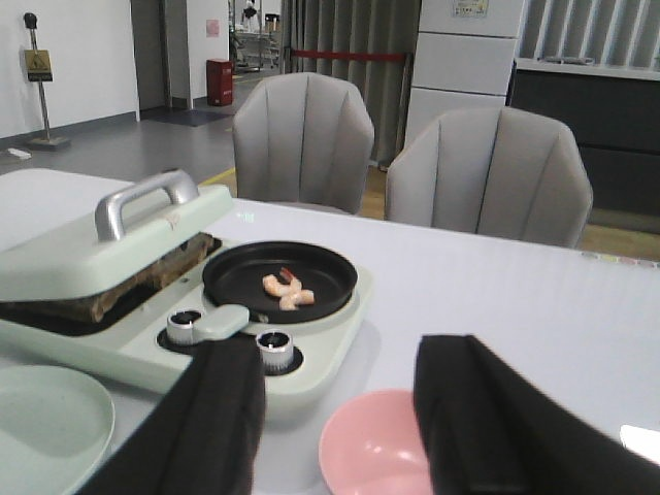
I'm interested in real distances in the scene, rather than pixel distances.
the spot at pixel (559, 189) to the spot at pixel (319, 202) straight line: 90.1 cm.
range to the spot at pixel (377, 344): 56.1 cm.
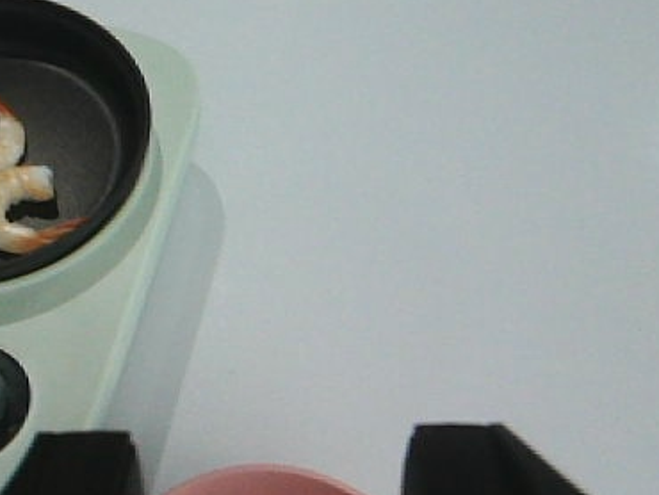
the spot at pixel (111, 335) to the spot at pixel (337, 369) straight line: 11.9 cm.
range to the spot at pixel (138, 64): 43.7 cm.
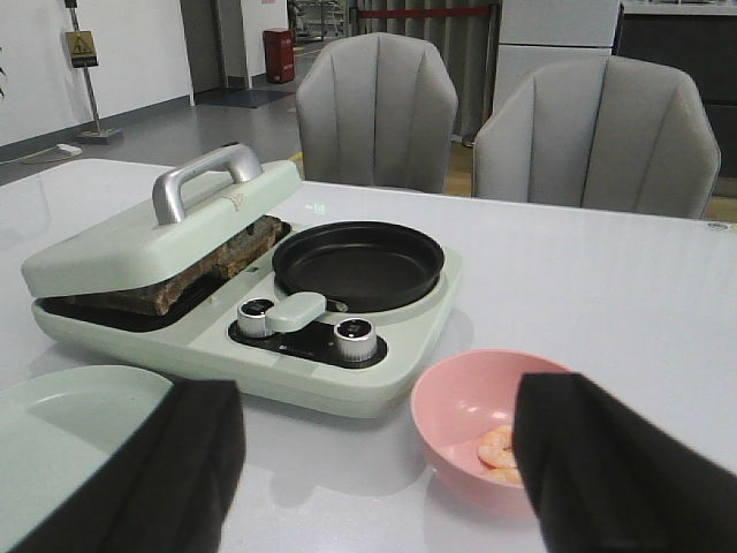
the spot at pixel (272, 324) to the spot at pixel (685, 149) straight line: 101.6 cm.
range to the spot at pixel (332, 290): 52.0 cm.
